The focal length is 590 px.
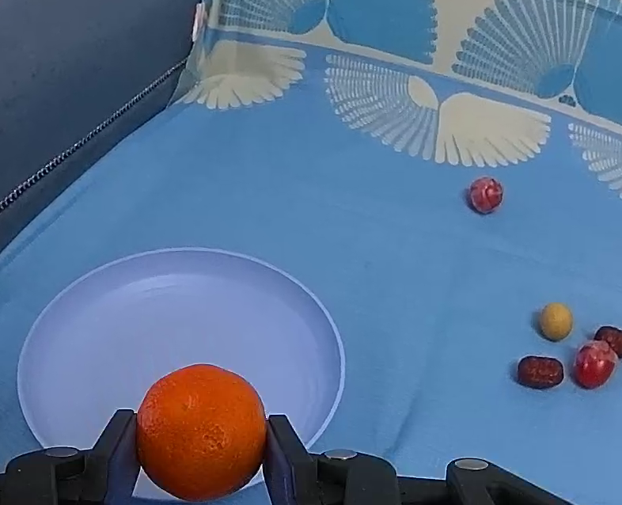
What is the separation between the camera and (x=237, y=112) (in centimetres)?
63.3

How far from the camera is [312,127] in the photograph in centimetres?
61.2

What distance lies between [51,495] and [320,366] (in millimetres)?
285

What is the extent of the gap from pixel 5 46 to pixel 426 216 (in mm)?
384

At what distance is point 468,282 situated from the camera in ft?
1.46

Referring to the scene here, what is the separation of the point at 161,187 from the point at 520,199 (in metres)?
0.33

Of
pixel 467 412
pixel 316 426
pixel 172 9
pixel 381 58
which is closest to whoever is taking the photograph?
pixel 316 426

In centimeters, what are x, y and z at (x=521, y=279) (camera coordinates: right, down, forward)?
(16.8, 1.9, 45.2)

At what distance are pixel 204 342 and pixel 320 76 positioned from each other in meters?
0.41

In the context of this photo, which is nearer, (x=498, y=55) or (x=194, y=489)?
(x=194, y=489)

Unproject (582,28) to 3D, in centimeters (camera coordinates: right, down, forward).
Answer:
(31.7, -25.3, 59.1)

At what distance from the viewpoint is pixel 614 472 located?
31.9cm

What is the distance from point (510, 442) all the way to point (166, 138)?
0.43 metres

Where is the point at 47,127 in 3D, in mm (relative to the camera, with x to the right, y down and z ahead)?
(-216, -108, 451)

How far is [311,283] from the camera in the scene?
0.44 metres

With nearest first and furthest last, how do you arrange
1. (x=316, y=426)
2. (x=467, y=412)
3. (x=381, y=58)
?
(x=316, y=426) < (x=467, y=412) < (x=381, y=58)

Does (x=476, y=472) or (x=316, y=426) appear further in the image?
(x=316, y=426)

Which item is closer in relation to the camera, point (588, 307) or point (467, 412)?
point (467, 412)

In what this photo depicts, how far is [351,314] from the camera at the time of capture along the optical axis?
1.354 feet

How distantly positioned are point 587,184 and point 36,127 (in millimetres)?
524

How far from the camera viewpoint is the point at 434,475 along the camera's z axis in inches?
12.37

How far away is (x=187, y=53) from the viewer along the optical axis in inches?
26.30

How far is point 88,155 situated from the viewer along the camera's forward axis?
514 mm
